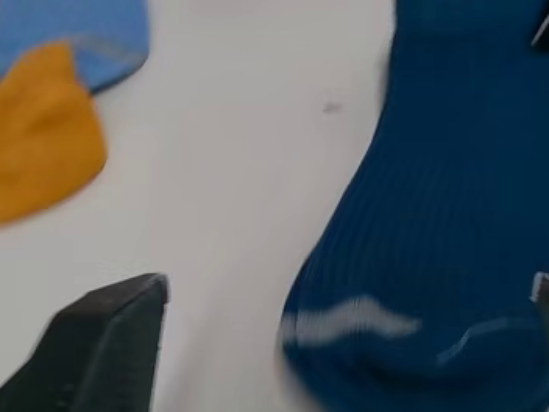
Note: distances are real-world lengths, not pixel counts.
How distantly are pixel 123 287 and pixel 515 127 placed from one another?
172 millimetres

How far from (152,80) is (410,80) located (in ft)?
0.373

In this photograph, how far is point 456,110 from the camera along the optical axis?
0.229 metres

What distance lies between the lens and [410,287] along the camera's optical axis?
6.50 inches

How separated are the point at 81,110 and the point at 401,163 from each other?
12.7cm

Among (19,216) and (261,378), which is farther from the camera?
(19,216)

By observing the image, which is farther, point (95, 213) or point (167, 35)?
point (167, 35)

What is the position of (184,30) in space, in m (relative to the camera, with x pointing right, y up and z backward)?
(-0.044, 0.087, -0.312)

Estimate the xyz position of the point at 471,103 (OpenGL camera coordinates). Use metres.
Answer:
(0.074, 0.038, -0.231)

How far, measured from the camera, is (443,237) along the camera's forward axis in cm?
18.0

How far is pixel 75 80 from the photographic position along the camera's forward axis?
25.2cm

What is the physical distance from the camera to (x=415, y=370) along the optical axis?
14.6cm

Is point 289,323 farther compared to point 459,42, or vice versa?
point 459,42

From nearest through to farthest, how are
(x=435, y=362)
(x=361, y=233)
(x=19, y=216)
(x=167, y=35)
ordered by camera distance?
(x=435, y=362)
(x=361, y=233)
(x=19, y=216)
(x=167, y=35)

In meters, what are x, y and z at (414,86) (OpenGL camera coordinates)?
(0.055, 0.047, -0.242)

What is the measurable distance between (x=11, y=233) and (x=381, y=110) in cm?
14.1

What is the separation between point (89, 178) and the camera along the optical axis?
0.230 metres

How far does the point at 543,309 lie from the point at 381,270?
7.2 cm

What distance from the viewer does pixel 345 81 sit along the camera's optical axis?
267mm

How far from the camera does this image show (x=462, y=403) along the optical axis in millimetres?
143

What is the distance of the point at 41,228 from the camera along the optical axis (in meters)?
0.215

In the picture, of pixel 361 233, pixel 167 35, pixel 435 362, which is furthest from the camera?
pixel 167 35
